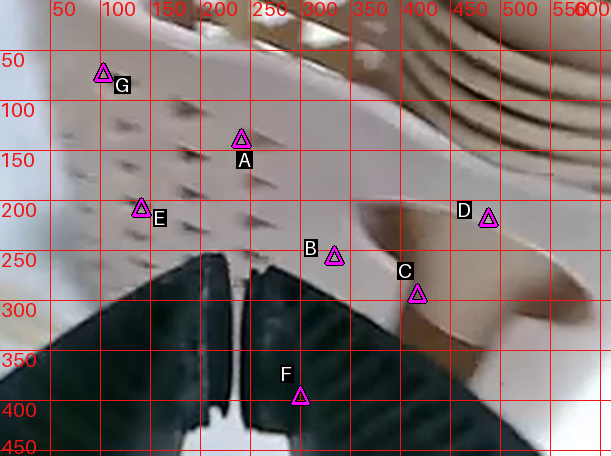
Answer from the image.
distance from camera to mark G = 202 mm
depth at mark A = 199 mm
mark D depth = 181 mm
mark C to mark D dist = 49 mm
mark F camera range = 118 mm
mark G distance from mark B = 58 mm
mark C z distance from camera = 227 mm
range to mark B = 216 mm
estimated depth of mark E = 245 mm
